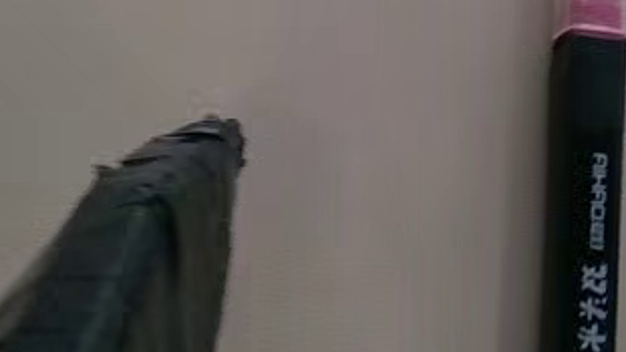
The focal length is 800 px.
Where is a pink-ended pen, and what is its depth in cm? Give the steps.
Position in the image: (588, 55)
Edges: (549, 205), (619, 207)
Size in pixels = √((619 − 549)² + (207 − 205)²) = 70 px
Actual size ≈ 1.2 cm
Distance = focal length × actual size ÷ size in pixels = 800 × 1.2 ÷ 70 = 13.7 cm
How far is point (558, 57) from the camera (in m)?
0.147
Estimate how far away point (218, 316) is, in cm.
9.0
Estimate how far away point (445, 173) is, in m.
0.144
